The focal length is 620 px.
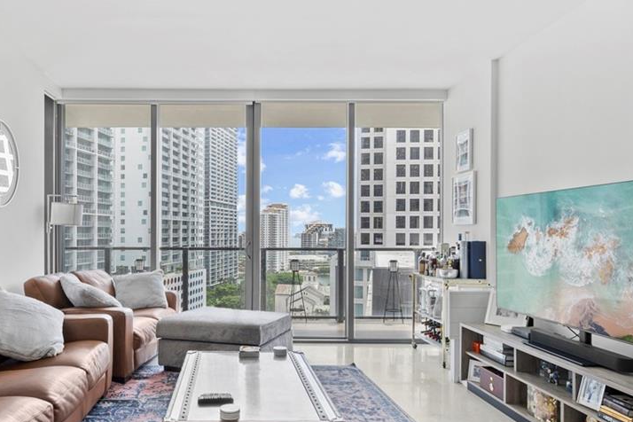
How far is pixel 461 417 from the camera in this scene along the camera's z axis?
4113 mm

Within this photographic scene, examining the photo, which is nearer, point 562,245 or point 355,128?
point 562,245

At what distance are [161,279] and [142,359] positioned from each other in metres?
1.25

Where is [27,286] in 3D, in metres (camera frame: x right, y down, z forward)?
(-2.43, 0.64, 4.87)

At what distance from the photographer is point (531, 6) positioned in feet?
14.5

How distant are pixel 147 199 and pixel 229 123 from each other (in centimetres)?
124

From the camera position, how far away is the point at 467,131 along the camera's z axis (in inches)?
244

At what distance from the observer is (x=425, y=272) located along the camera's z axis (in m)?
6.41

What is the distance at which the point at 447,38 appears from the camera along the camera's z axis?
512 cm

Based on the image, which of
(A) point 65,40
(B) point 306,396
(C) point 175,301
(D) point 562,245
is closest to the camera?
(B) point 306,396

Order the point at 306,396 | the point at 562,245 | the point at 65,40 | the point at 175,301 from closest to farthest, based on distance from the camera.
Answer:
the point at 306,396 < the point at 562,245 < the point at 65,40 < the point at 175,301

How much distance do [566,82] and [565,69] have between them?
0.10m

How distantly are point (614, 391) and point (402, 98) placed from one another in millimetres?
4223

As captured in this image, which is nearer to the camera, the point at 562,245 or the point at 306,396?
the point at 306,396

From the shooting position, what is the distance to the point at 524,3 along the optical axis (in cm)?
436

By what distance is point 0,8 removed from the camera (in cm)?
409

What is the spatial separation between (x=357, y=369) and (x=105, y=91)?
391cm

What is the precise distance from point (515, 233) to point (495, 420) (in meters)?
1.26

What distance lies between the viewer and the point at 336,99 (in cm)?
681

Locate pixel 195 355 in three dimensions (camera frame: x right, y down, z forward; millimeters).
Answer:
(-766, 901, 3717)

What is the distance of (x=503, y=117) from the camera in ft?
18.4

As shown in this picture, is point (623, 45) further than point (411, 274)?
No

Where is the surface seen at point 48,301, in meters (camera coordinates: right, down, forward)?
(-2.26, 0.76, 4.89)
